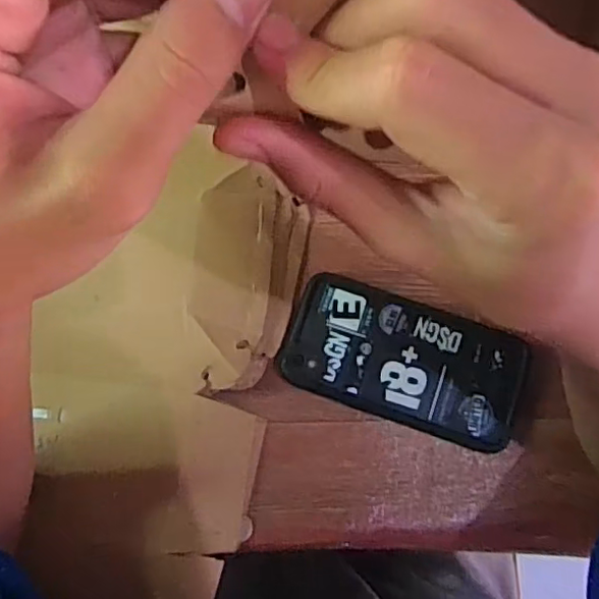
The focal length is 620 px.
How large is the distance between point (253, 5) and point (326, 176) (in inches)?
1.71

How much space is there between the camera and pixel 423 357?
38.4 centimetres

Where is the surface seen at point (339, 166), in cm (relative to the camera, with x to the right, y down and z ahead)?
(1.0, -3.3, 15.6)

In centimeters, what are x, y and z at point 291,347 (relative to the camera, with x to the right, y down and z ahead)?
(-0.5, 3.0, 39.0)

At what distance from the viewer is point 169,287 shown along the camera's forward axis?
36.8cm

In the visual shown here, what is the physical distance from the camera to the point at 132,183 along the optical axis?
0.437 feet

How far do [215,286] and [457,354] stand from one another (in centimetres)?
15.5

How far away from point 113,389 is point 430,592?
0.313 m

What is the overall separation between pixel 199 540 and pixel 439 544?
0.143 m

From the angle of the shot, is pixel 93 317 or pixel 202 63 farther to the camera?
pixel 93 317

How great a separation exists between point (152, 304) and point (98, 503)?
0.118 metres

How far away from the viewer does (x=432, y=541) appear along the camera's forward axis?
0.374m

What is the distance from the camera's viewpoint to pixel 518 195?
0.407 ft

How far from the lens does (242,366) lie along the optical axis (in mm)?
375

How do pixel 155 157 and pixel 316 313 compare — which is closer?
pixel 155 157

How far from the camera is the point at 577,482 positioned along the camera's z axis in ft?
1.214

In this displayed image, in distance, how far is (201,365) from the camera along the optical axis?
372mm

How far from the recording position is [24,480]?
304mm

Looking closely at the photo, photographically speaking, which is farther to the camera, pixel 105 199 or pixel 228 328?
pixel 228 328

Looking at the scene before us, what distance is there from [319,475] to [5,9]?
31.5 centimetres

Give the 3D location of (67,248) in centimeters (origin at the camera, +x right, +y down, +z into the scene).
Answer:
(-5.1, -1.1, 13.8)
